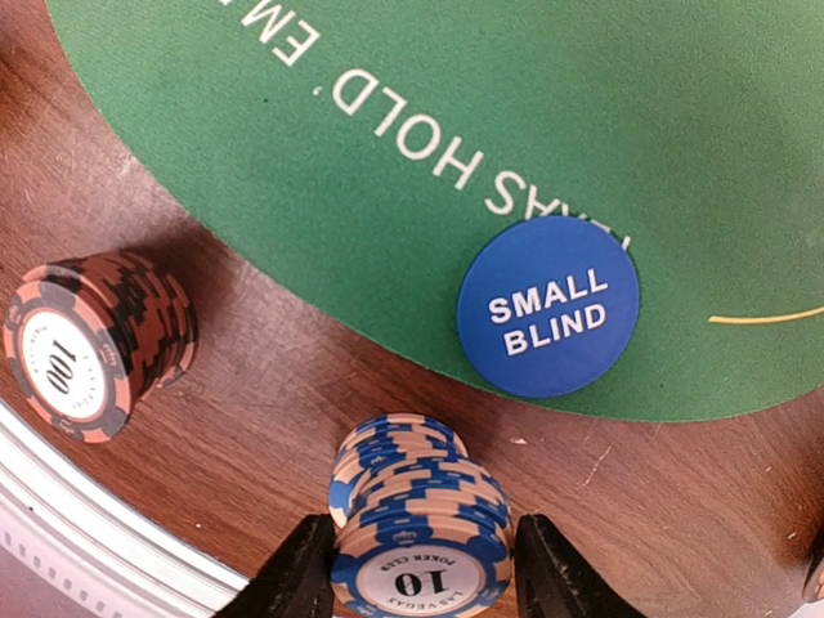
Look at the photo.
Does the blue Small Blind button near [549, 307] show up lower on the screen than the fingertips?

No.

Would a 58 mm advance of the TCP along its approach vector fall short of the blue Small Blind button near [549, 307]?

No.

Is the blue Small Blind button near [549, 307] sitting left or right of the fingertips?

Right.

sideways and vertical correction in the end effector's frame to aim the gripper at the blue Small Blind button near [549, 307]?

Right by 30 mm and up by 45 mm.

